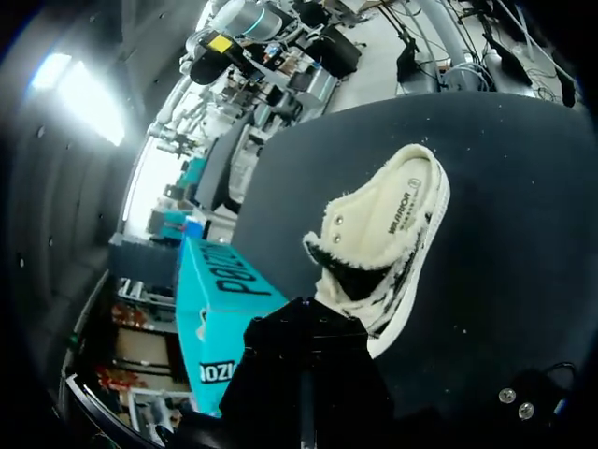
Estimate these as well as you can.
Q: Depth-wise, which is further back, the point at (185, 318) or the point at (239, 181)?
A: The point at (239, 181)
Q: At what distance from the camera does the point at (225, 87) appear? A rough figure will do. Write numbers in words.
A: Two hundred eighty-eight centimetres
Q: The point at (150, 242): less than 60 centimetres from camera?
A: No
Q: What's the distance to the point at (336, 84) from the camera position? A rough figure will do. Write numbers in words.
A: One hundred seventy-one centimetres
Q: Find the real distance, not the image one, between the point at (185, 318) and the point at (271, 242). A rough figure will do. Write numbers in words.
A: Forty-two centimetres
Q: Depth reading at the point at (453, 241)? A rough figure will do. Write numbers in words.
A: Seventeen centimetres
